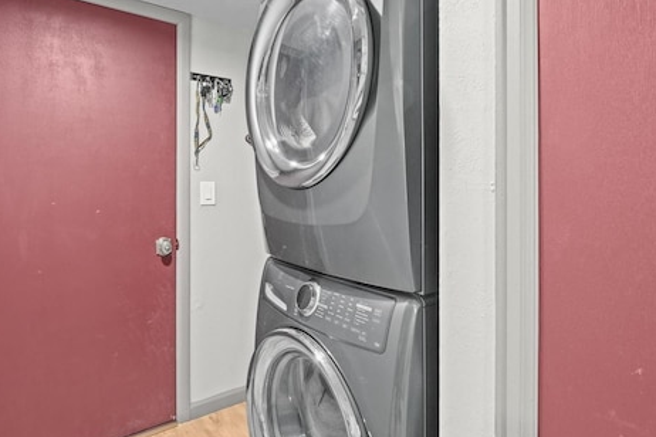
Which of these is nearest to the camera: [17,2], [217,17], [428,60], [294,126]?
[428,60]

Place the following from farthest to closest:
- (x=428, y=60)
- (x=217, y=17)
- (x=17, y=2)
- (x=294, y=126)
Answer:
(x=217, y=17) > (x=17, y=2) > (x=294, y=126) > (x=428, y=60)

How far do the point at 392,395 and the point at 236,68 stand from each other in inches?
77.1

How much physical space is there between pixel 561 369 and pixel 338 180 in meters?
0.54

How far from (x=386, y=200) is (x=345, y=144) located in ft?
0.51

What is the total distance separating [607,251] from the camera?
1.80ft

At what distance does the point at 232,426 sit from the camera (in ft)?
7.10

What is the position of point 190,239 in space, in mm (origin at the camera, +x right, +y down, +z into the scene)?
(-715, 103, 2150)

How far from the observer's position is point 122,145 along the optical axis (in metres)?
1.94

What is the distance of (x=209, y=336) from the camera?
226 centimetres

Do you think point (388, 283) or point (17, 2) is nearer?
point (388, 283)

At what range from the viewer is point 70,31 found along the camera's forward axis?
1789mm

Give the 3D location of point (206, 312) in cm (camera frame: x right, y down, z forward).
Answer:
(-65, 51, 223)

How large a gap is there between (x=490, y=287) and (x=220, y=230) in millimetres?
1819

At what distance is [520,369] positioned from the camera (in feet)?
2.08

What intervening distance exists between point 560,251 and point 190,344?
2020mm

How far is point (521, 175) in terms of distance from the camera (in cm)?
61

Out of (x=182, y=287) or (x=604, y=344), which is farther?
(x=182, y=287)

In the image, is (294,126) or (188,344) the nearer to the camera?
(294,126)

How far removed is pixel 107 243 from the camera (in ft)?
6.33

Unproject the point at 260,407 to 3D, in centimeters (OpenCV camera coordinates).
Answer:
(-20, 56, 123)

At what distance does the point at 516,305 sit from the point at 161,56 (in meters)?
2.01

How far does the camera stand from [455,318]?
72cm
